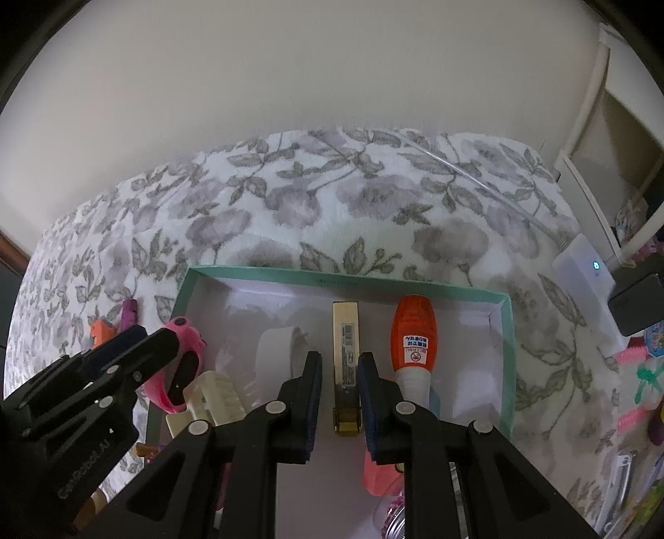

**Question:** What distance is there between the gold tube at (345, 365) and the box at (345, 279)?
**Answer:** 2.1 in

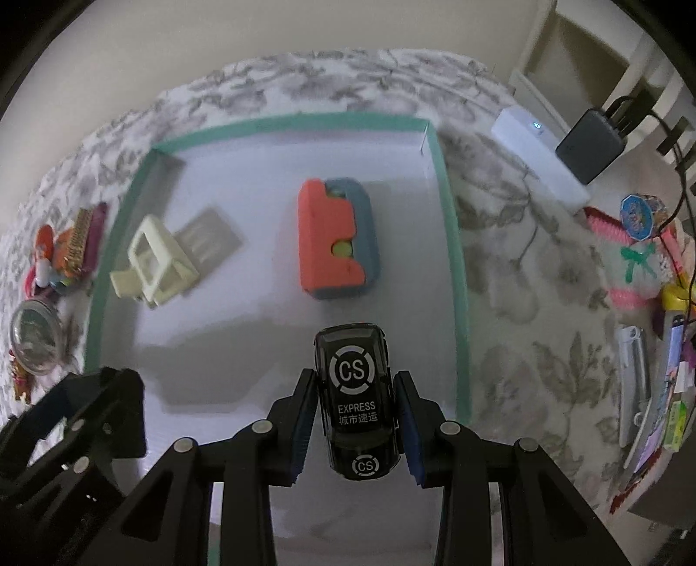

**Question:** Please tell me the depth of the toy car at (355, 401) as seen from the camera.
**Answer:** 3.7 in

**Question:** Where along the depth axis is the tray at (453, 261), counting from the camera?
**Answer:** 5.1 in

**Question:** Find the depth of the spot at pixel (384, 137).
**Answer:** 6.5 in

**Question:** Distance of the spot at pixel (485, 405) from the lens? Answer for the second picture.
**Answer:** 5.2 in

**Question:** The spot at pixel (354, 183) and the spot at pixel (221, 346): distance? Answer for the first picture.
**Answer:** 7.3 in

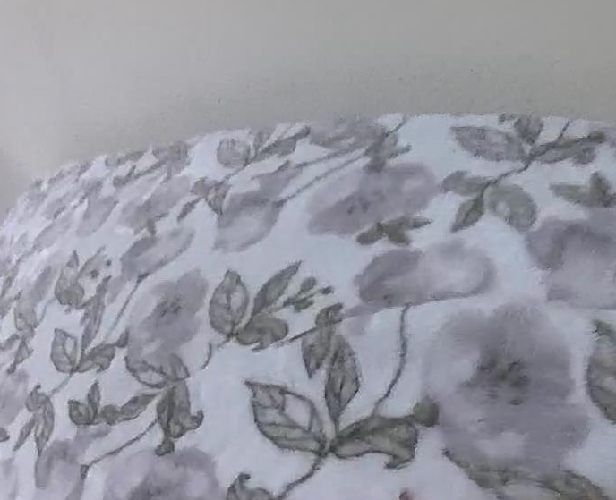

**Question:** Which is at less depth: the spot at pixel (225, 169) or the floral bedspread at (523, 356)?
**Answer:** the floral bedspread at (523, 356)

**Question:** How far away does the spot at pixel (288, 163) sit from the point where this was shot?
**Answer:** 15.0 in

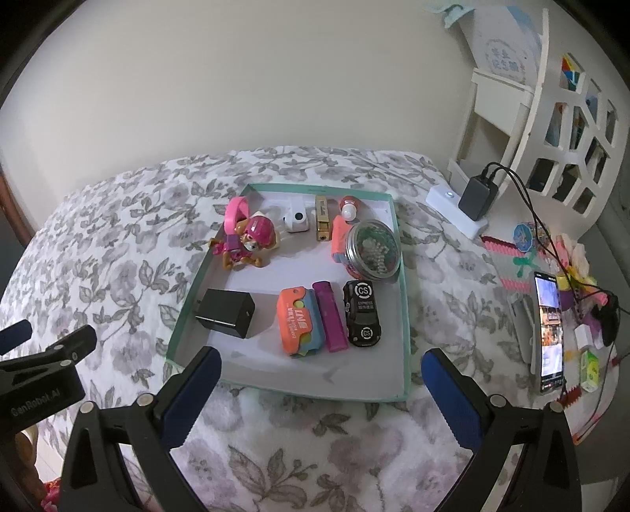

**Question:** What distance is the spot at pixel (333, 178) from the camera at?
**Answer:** 16.7 in

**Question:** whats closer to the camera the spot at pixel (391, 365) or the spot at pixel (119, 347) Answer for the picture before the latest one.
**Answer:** the spot at pixel (391, 365)

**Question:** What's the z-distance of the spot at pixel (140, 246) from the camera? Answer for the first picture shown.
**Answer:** 9.0 in

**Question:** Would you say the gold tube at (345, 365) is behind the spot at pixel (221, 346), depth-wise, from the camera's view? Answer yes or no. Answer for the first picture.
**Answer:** no

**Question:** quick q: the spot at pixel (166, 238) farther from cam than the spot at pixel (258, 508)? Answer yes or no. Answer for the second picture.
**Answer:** yes

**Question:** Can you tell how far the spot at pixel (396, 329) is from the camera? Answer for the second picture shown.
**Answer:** 5.5 in

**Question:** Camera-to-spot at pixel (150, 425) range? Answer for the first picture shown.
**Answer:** 5.0 in

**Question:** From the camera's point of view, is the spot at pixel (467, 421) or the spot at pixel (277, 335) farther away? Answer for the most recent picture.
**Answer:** the spot at pixel (277, 335)

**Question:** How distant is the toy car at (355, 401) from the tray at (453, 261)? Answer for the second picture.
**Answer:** 3.3 in

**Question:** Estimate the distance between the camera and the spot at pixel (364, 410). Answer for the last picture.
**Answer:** 7.9 in

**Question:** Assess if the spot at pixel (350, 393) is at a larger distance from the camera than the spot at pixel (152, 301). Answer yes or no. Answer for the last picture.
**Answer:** no

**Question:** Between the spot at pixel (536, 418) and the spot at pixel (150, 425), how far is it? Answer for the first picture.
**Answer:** 11.0 in

